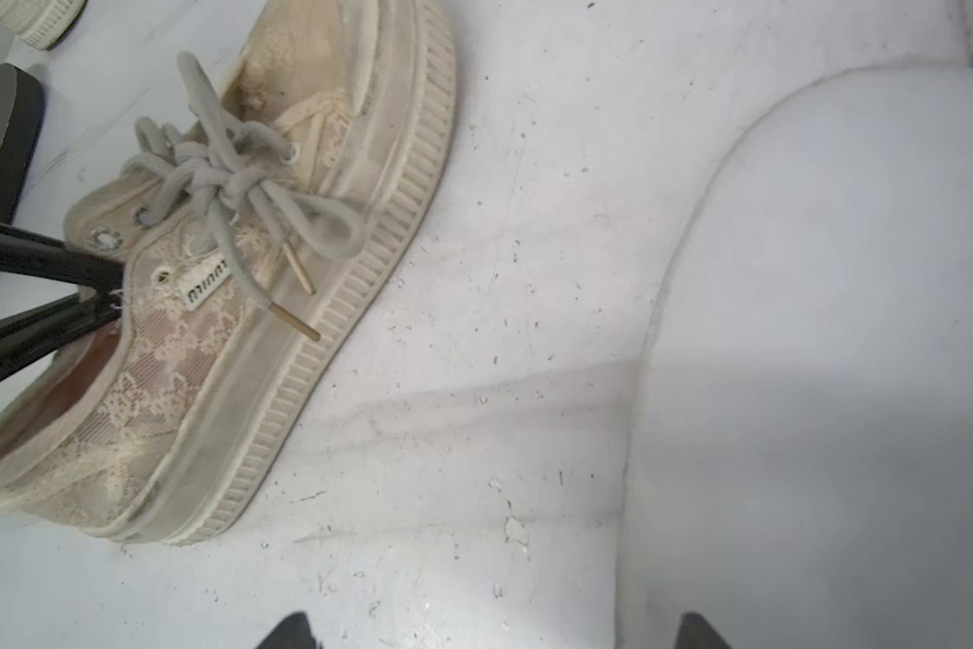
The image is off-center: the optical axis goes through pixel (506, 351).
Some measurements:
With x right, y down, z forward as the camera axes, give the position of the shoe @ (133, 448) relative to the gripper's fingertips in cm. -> (-13.0, -1.8, 8.7)
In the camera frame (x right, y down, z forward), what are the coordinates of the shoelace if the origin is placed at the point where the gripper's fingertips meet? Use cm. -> (-10.4, -11.0, 8.6)
